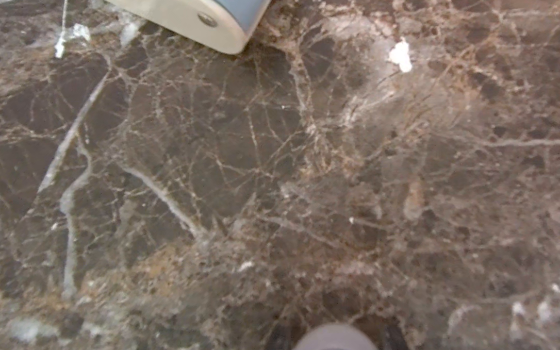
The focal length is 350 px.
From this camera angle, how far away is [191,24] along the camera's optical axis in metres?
0.113

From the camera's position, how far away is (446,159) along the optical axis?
111 millimetres

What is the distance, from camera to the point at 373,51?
4.67 inches

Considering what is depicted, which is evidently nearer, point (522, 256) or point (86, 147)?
point (522, 256)

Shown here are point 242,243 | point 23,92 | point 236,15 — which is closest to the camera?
point 236,15

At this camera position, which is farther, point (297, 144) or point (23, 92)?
point (23, 92)

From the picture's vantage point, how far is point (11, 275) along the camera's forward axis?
0.133m

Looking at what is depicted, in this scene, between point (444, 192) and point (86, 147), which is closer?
point (444, 192)

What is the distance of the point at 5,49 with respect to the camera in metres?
0.144

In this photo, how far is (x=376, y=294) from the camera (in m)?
0.111

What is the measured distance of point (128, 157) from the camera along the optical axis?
0.131 m

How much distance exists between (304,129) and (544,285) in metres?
0.089

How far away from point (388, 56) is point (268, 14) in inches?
1.87

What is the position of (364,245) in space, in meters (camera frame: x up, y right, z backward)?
(-0.021, 0.028, -0.113)

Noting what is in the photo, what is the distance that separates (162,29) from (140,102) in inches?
1.10

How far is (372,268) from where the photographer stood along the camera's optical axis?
0.112 metres

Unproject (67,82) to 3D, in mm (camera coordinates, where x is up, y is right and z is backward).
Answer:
(33, -77, -138)

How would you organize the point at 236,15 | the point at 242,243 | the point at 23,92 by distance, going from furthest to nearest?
the point at 23,92 → the point at 242,243 → the point at 236,15

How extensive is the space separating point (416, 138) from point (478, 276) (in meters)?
0.045

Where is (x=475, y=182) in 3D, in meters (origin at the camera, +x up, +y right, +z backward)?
(-0.003, 0.065, -0.108)

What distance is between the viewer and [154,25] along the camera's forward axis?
13.5 cm

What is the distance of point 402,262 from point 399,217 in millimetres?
13

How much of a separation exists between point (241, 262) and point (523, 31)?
0.410 ft
